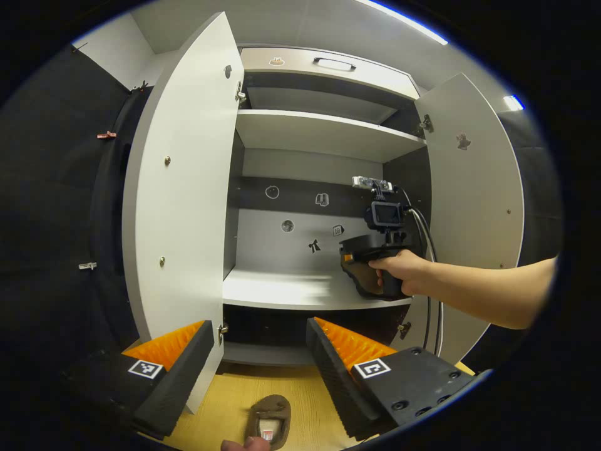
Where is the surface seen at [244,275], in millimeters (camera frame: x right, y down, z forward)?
(-154, 160, 530)

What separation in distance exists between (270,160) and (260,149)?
5.9 centimetres

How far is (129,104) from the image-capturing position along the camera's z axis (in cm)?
57.2

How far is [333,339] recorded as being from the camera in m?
0.111

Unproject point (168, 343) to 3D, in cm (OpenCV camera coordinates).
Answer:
(-7.9, 8.7, 8.5)

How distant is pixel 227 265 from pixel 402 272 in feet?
1.379

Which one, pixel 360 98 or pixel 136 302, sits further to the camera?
pixel 360 98

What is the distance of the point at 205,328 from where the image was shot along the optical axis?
0.118 metres

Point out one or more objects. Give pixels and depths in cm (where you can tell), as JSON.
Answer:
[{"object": "floor", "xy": [229, 400]}, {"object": "shoe cabinet", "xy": [323, 135], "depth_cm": 49.5}]

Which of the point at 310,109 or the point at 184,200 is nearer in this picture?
the point at 184,200

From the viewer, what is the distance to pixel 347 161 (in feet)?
2.202

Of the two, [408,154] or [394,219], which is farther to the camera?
[408,154]

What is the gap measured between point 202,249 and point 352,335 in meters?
0.226

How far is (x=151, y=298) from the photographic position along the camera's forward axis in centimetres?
12.4

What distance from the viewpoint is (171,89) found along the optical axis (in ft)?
0.358

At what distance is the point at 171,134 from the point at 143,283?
0.151m

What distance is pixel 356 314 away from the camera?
0.683 meters

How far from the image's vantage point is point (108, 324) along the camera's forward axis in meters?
0.526
